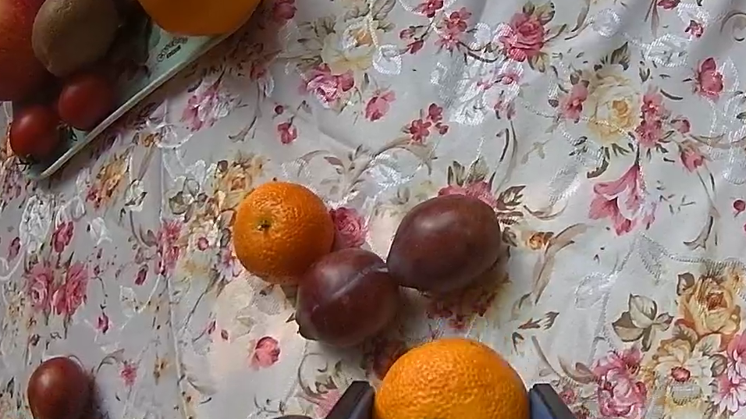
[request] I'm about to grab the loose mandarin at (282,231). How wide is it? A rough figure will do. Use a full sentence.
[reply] From the image, the width of the loose mandarin at (282,231) is estimated at 4 cm.
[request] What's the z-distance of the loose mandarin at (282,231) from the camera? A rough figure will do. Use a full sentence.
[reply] The camera sees the loose mandarin at (282,231) at a depth of 21 cm.
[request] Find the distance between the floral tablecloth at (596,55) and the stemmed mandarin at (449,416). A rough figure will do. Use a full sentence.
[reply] From the floral tablecloth to the stemmed mandarin at (449,416) it is 17 cm.
